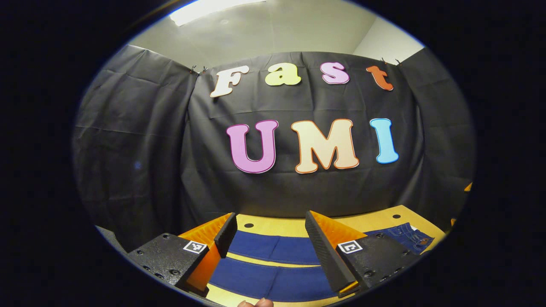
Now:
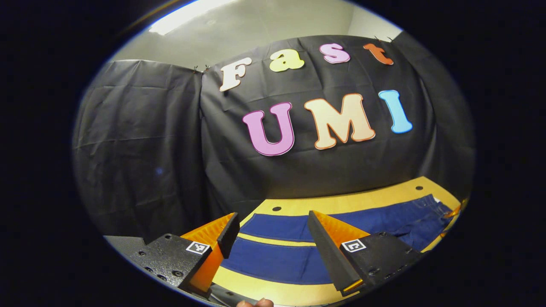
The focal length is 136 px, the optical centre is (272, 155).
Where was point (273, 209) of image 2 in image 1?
[245, 225]
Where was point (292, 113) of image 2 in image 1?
[278, 132]
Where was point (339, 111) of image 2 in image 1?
[326, 136]
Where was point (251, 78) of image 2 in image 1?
[243, 88]
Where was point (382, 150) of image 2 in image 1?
[364, 178]
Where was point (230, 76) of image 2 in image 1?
[224, 83]
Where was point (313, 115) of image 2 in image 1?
[298, 137]
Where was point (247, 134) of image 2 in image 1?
[228, 146]
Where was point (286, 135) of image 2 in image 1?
[267, 154]
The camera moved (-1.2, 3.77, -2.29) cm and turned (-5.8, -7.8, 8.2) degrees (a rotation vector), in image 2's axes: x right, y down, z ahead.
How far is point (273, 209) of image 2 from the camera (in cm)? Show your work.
In image 1: (245, 225)
Lens distortion: too large to triangulate
Estimated depth ≈ 72.4 cm
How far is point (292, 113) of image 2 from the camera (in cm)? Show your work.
In image 1: (278, 132)
Lens distortion: too large to triangulate
Estimated depth ≈ 69.3 cm
